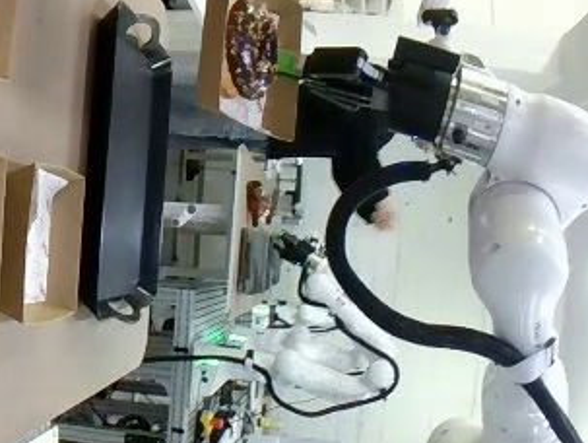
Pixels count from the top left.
Input: Please report the distance between the lens and the surface at (66, 2).
(a) 69.9 cm (b) 107.9 cm
Output: (a)
Input: Is distance camera to the surface at (278, 271) smaller than 200 cm?
(a) No (b) Yes
Output: (a)
Input: Estimate the camera's range to the surface at (231, 304).
(a) 266.1 cm (b) 425.4 cm
Output: (a)
Input: distance camera the surface at (152, 274)
(a) 104.7 cm (b) 61.1 cm
Output: (a)
Input: what's the real distance the surface at (538, 317) to the surface at (152, 274)
(a) 550.5 cm (b) 60.4 cm (c) 126.2 cm (d) 263.6 cm
Output: (b)
Input: Find the distance between the surface at (424, 204) and the camera.
(a) 501.0 cm (b) 721.9 cm (c) 347.6 cm (d) 241.3 cm
Output: (a)
Input: What's the camera's distance to the surface at (105, 32)?
(a) 38.7 cm (b) 81.7 cm
Output: (b)
Input: How much distance separates the camera from the surface at (538, 317)?
(a) 7.6 cm (b) 64.1 cm (c) 15.5 cm (d) 31.5 cm
Output: (b)
